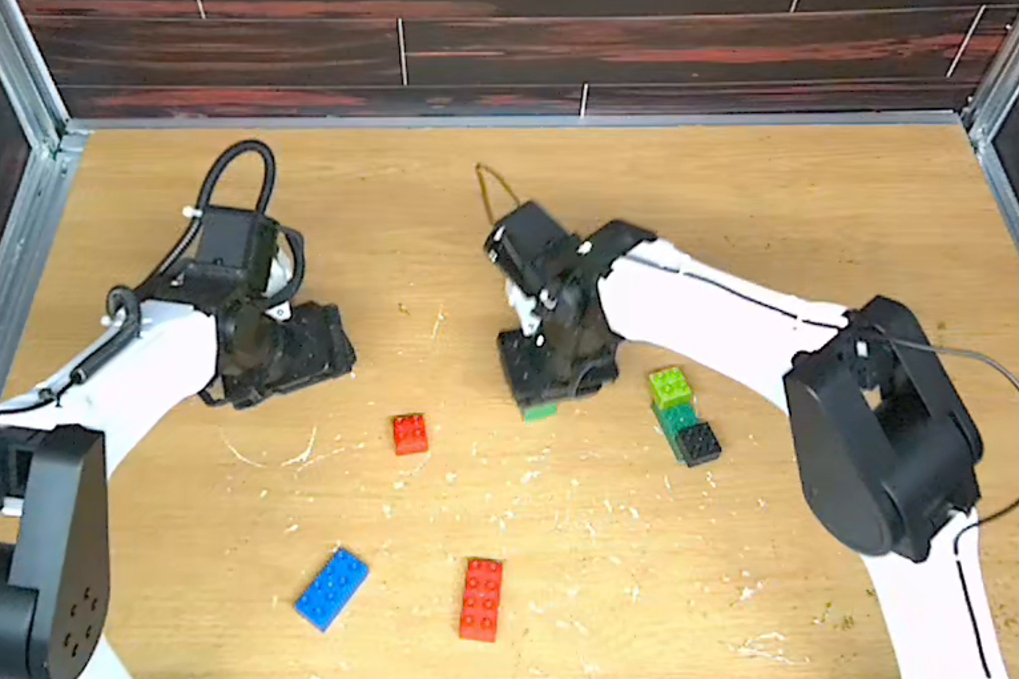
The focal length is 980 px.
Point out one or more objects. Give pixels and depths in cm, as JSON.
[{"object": "red long lego brick", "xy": [479, 618], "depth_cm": 83.4}, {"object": "black square lego brick", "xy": [697, 444], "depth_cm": 91.6}, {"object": "blue long lego brick", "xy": [339, 578], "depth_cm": 85.2}]
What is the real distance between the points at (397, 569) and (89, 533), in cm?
44.1
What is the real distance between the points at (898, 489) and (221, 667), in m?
0.587
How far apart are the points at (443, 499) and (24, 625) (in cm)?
50.1
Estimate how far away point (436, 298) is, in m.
1.061
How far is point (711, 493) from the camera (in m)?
0.921
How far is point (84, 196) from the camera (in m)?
1.171
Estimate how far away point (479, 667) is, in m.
0.831
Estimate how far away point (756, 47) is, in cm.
116.1
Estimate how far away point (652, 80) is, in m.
1.212
